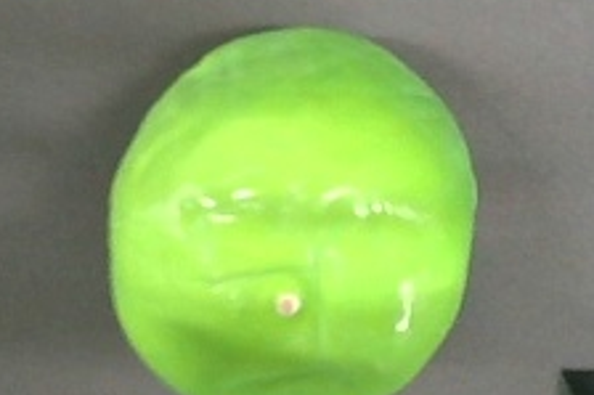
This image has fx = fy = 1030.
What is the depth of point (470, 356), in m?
0.264
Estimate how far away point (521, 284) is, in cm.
25.9
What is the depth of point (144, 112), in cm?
24.6
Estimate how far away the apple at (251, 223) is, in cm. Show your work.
Real size ≈ 7.0 cm
Endpoints: (108, 216), (474, 236)
Size in the image = √((474 - 108)² + (236 - 216)²) = 367 px
Depth = focal length · real size / size in the image = 1030 · 7.0 / 367 = 19.6 cm
